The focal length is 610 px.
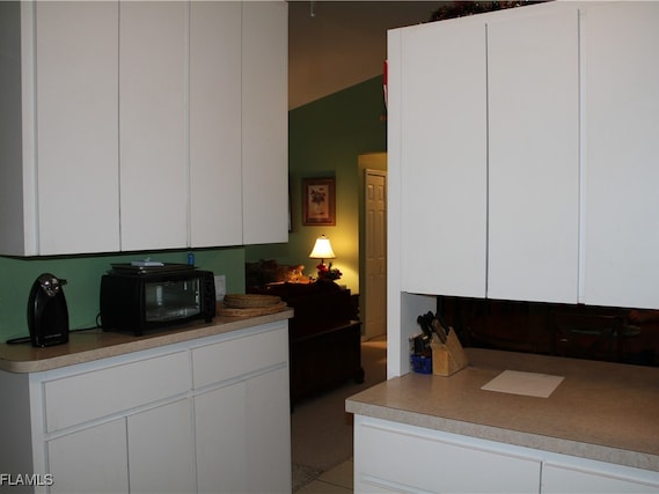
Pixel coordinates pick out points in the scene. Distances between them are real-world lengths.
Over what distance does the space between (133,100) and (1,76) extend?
0.47 m

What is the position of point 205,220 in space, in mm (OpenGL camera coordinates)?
(-574, 123, -2829)

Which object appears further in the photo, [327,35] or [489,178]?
[327,35]

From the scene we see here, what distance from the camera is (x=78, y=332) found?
102 inches

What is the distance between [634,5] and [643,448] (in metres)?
1.20

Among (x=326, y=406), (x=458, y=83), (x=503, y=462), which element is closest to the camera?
(x=503, y=462)

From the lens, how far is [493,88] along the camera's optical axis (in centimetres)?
192

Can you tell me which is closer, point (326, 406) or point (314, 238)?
point (326, 406)

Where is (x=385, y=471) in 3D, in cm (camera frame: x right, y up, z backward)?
(17, -68, -184)

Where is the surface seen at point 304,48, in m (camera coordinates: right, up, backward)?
(-0.24, 1.92, -5.86)

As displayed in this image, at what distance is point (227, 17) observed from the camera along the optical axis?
9.52 feet

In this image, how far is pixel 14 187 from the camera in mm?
2186

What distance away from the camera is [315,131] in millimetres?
7878

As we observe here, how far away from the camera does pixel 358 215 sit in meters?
7.51

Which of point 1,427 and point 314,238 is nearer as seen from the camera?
point 1,427

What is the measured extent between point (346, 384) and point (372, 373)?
1.75 ft

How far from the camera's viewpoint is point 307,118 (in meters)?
7.97

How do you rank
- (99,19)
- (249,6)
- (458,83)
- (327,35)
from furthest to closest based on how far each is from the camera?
(327,35) > (249,6) > (99,19) > (458,83)

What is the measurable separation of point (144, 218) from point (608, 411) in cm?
188

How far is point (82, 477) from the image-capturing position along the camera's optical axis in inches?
87.0

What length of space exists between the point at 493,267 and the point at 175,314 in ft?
4.61

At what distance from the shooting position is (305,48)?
5874 mm

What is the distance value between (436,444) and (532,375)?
1.89 ft
